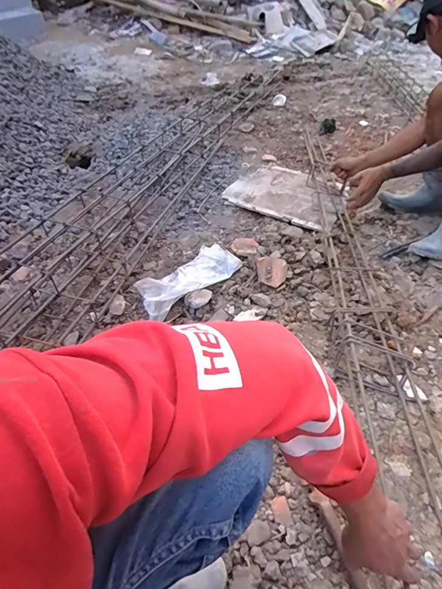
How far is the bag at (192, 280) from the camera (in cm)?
108.0
